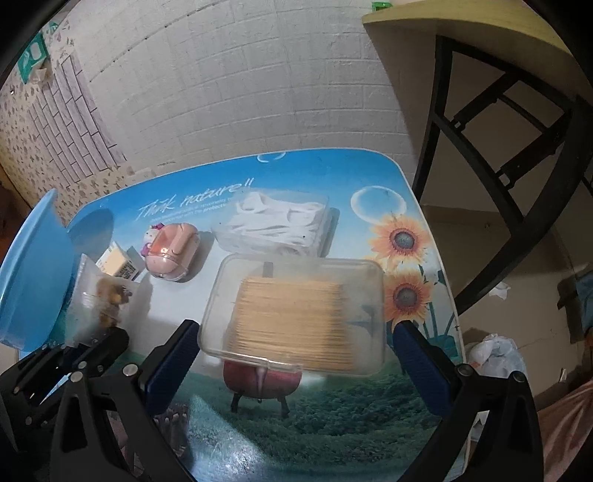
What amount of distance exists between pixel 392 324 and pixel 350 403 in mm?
52

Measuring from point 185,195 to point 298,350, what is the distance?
208 millimetres

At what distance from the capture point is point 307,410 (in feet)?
0.33

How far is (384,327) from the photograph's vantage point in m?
0.12

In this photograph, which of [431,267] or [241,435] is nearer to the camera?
[241,435]

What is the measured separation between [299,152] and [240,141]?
0.49 meters

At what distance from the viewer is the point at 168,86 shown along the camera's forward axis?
1.479 feet

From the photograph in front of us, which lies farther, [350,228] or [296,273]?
[350,228]

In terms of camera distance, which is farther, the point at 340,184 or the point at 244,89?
the point at 244,89

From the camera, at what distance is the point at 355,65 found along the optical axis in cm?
40.9

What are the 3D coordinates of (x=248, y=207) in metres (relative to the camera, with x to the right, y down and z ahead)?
(-0.038, -0.037, 0.171)

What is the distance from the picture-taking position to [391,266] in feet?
0.48

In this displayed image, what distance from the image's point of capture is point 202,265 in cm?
16.6

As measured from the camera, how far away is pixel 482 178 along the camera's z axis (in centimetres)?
26.2

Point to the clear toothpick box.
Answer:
(297,315)

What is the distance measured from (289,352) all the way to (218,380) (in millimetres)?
48

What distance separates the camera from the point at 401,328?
0.315 ft

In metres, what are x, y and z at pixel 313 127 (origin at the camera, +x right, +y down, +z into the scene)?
(0.048, -0.369, 0.584)
